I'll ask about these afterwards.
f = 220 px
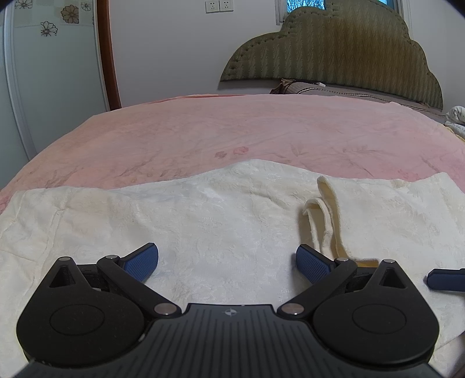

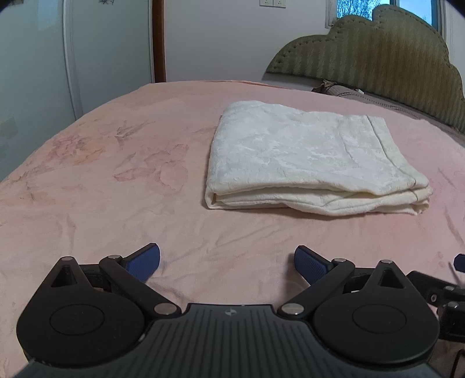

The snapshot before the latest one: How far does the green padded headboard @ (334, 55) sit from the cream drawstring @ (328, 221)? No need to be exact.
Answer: roughly 1.51m
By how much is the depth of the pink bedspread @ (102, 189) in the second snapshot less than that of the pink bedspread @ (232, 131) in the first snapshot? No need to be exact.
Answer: 0.18m
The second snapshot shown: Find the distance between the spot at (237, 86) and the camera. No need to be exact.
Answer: roughly 0.64m
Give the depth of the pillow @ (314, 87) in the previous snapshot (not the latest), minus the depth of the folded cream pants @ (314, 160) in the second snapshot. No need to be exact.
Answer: 0.84m
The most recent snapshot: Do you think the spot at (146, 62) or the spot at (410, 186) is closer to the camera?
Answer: the spot at (410, 186)
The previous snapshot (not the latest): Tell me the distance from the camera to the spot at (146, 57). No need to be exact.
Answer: roughly 1.18m
